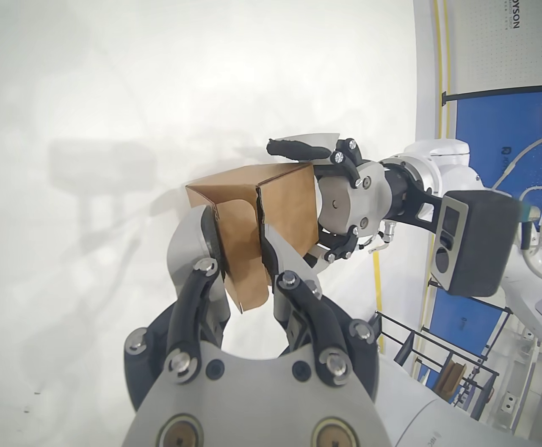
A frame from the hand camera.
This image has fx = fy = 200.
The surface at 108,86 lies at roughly 13.5 cm from the camera.
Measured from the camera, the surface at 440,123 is 211.9 cm away.
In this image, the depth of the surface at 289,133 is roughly 24.5 cm.
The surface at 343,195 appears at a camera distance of 18.0 cm.
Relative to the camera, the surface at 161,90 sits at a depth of 15.6 cm.
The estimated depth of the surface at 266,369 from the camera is 5.7 cm.
